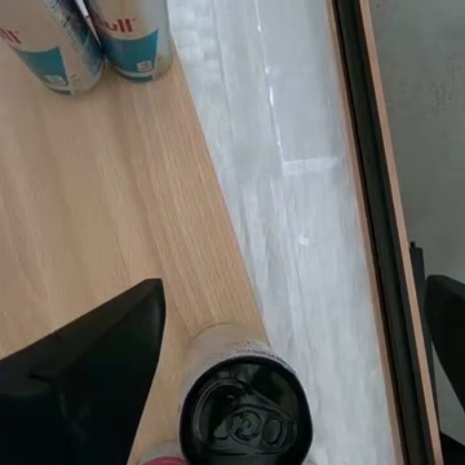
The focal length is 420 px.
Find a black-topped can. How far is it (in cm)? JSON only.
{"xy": [246, 424], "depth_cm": 16.3}
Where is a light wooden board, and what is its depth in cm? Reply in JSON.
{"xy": [88, 200], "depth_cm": 32.2}
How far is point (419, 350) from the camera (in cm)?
36.6
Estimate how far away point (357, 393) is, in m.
0.37
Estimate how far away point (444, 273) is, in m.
1.28
